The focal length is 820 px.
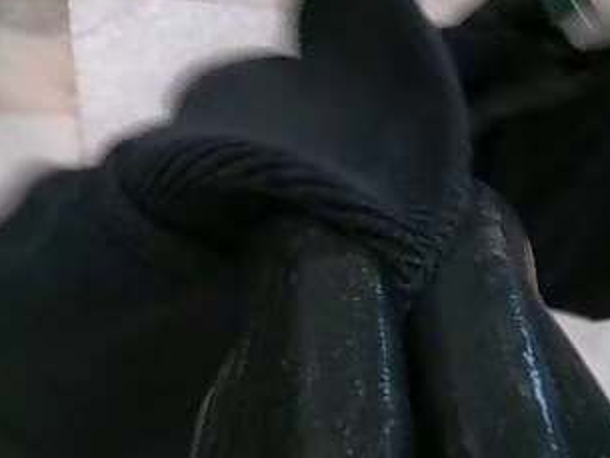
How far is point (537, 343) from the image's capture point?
0.065m

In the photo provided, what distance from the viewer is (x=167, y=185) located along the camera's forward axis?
0.094 m

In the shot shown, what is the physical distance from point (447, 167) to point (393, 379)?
0.026 metres

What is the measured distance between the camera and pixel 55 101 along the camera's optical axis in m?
1.035

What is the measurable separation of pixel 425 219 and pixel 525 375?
0.063 feet

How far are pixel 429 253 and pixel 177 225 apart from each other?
0.036 metres

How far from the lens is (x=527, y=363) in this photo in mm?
63

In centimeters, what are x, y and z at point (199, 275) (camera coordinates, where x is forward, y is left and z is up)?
(10.3, 1.3, -0.6)

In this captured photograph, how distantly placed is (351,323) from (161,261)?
0.144 feet

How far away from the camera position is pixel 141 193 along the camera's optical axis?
0.098 meters

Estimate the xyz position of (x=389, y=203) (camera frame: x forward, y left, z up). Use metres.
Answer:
(0.079, -0.008, 0.003)

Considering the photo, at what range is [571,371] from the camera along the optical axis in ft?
0.215

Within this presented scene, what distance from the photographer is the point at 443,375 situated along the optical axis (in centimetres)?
6.4

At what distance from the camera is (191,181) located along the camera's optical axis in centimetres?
9.0

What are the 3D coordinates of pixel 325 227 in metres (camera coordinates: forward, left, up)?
(0.076, -0.002, 0.000)

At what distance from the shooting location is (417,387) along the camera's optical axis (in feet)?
0.215
